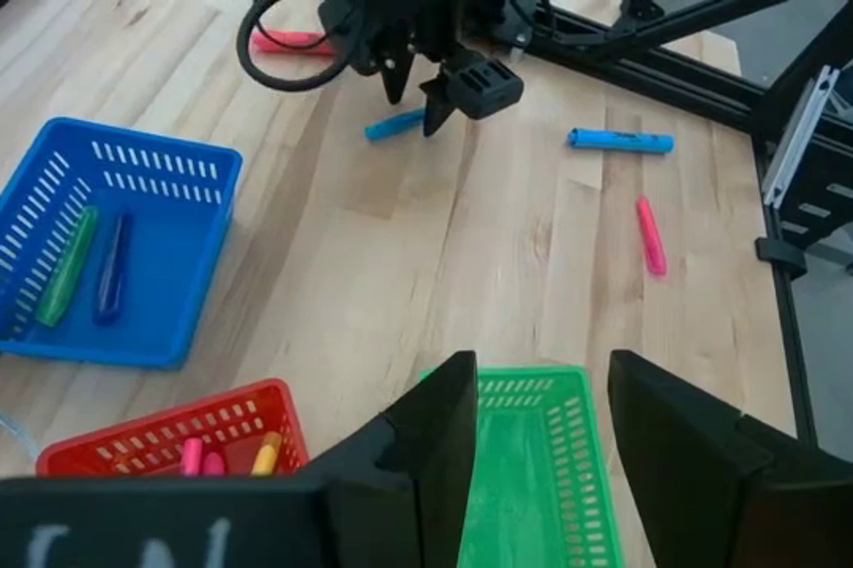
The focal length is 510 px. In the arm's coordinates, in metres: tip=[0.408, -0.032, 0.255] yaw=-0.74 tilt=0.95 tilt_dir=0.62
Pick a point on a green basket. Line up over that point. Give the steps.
Green basket: pixel (539, 518)
Where the gripper would land: (400, 533)
Gap right in the image: about 0.091 m
Gap up in the image: about 0.013 m
Image right, in the arm's axes = (cos(yaw), sin(yaw)) = (cos(-0.74), sin(-0.74)) = (0.738, -0.674)
Image up, in the arm's axes = (-sin(yaw), cos(yaw)) = (0.674, 0.738)
Move = gap right * image right + gap up * image up = 0.091 * (0.738, -0.674) + 0.013 * (0.674, 0.738) = (0.076, -0.052) m
Goal = tip + move = (0.408, -0.032) + (0.076, -0.052) = (0.484, -0.084) m
Distance to move = sqrt(0.076^2 + (-0.052)^2) = 0.092 m
Lined up before the move (within 0.02 m)? 0.092 >= 0.02, so no
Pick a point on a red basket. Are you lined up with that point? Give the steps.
Red basket: pixel (133, 448)
Where the gripper would land: (400, 533)
Gap right in the image: about -0.149 m
Gap up in the image: about 0.030 m
Image right, in the arm's axes = (cos(yaw), sin(yaw)) = (cos(-0.74), sin(-0.74)) = (0.738, -0.674)
Image up, in the arm's axes = (-sin(yaw), cos(yaw)) = (0.674, 0.738)
Move = gap right * image right + gap up * image up = -0.149 * (0.738, -0.674) + 0.030 * (0.674, 0.738) = (-0.090, 0.123) m
Goal = tip + move = (0.408, -0.032) + (-0.090, 0.123) = (0.318, 0.091) m
Distance to move = sqrt((-0.090)^2 + 0.123^2) = 0.152 m
Lined up (within 0.02 m)? 0.152 >= 0.02, so no
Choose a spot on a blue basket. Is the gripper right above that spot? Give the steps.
Blue basket: pixel (160, 179)
Where the gripper would land: (400, 533)
Gap right in the image: about -0.197 m
Gap up in the image: about 0.214 m
Image right, in the arm's axes = (cos(yaw), sin(yaw)) = (cos(-0.74), sin(-0.74)) = (0.738, -0.674)
Image up, in the arm's axes = (-sin(yaw), cos(yaw)) = (0.674, 0.738)
Move = gap right * image right + gap up * image up = -0.197 * (0.738, -0.674) + 0.214 * (0.674, 0.738) = (-0.001, 0.291) m
Goal = tip + move = (0.408, -0.032) + (-0.001, 0.291) = (0.407, 0.259) m
Distance to move = sqrt((-0.001)^2 + 0.291^2) = 0.291 m
Lined up (within 0.02 m)? 0.291 >= 0.02, so no
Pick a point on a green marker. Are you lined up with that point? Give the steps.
Green marker: pixel (51, 308)
Where the gripper would land: (400, 533)
Gap right in the image: about -0.228 m
Gap up in the image: about 0.113 m
Image right, in the arm's axes = (cos(yaw), sin(yaw)) = (cos(-0.74), sin(-0.74)) = (0.738, -0.674)
Image up, in the arm's axes = (-sin(yaw), cos(yaw)) = (0.674, 0.738)
Move = gap right * image right + gap up * image up = -0.228 * (0.738, -0.674) + 0.113 * (0.674, 0.738) = (-0.092, 0.237) m
Goal = tip + move = (0.408, -0.032) + (-0.092, 0.237) = (0.316, 0.205) m
Distance to move = sqrt((-0.092)^2 + 0.237^2) = 0.254 m
Lined up (within 0.02 m)? 0.254 >= 0.02, so no
